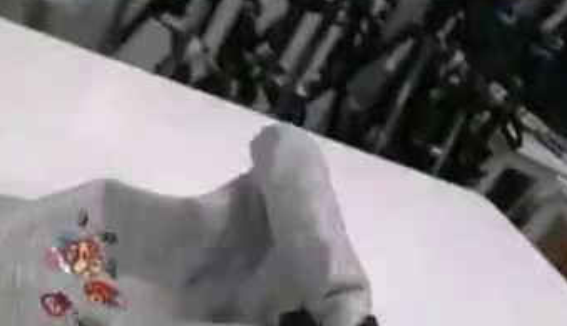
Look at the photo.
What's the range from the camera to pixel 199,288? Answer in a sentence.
It's 27.8 cm away.
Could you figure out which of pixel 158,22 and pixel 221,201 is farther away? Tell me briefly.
Pixel 158,22, I'd say.
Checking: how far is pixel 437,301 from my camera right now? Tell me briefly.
Looks like 44.3 cm.
